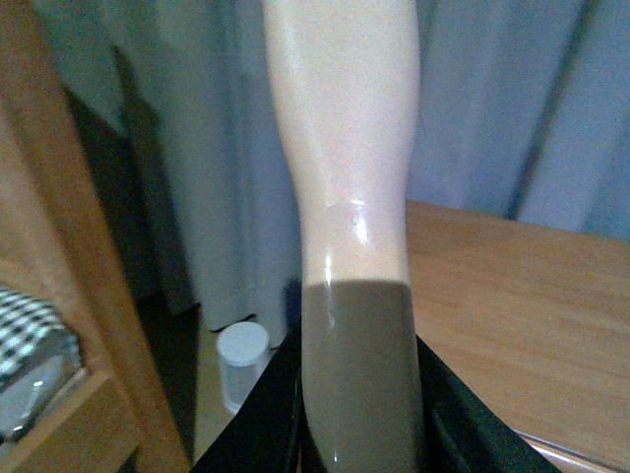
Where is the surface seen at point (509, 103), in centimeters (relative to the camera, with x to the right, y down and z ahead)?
(27.5, -19.4, 55.1)

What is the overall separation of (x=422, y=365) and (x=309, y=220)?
0.124ft

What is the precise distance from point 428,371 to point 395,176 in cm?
4.1

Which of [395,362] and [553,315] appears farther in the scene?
[553,315]

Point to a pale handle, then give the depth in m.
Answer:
[345, 148], 0.084 m

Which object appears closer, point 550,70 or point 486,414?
point 486,414

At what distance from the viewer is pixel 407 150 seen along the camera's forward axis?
3.53 inches

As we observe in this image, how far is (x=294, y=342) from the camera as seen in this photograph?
0.085m

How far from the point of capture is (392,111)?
0.087m

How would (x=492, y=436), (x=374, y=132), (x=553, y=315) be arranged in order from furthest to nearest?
(x=553, y=315) → (x=374, y=132) → (x=492, y=436)

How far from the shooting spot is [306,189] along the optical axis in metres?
0.087

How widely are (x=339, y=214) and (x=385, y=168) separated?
0.015 m

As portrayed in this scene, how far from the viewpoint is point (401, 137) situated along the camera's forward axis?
88mm

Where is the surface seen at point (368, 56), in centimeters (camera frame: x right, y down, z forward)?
(1.2, -4.1, 8.8)

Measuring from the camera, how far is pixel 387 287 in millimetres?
75

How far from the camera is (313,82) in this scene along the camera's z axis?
8.7 cm

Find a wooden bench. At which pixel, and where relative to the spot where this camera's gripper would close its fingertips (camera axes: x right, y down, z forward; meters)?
(512, 297), offset (0.250, 0.051, 0.409)

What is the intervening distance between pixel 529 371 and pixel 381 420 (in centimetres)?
42.5

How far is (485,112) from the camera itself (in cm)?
57.3
